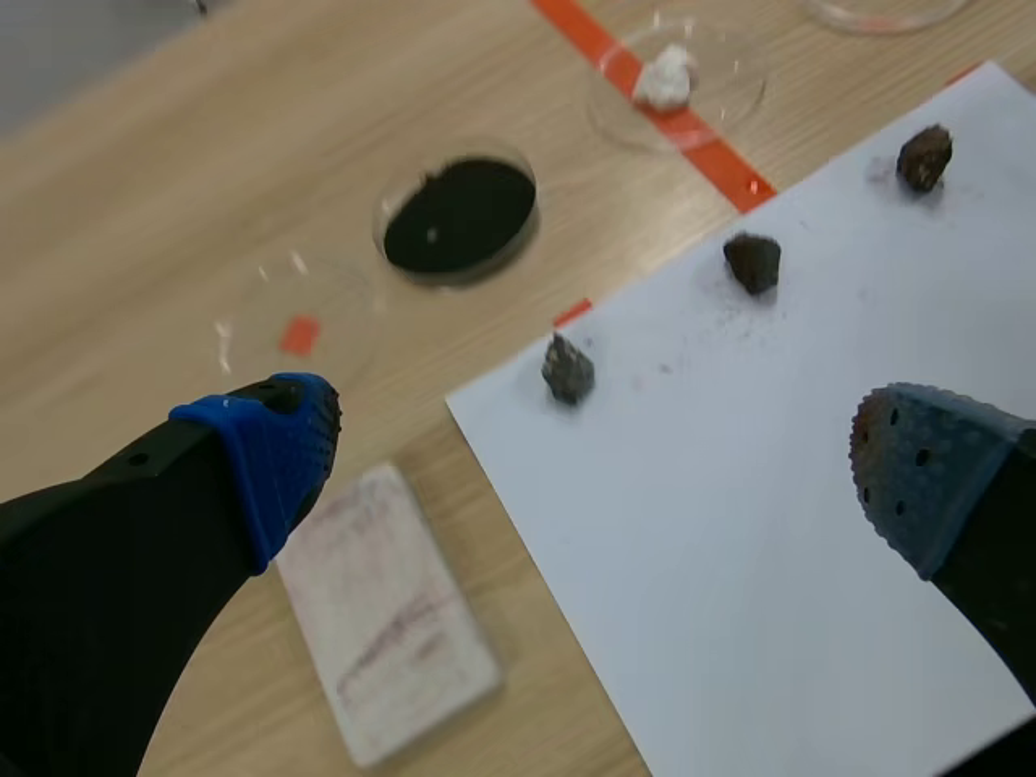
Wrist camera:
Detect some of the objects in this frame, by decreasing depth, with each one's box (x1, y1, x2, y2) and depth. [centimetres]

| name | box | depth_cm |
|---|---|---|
| clear petri dish | [214, 251, 380, 392] | 33.1 |
| clear petri dish | [588, 5, 767, 151] | 32.8 |
| black powder | [384, 157, 536, 280] | 32.6 |
| white rock | [633, 45, 691, 112] | 31.8 |
| orange tape | [531, 0, 775, 214] | 30.7 |
| dark rock | [724, 233, 782, 296] | 26.6 |
| dark rock | [897, 125, 952, 193] | 26.5 |
| dark rock | [542, 333, 594, 406] | 26.4 |
| white paper sheet | [448, 65, 1036, 777] | 24.4 |

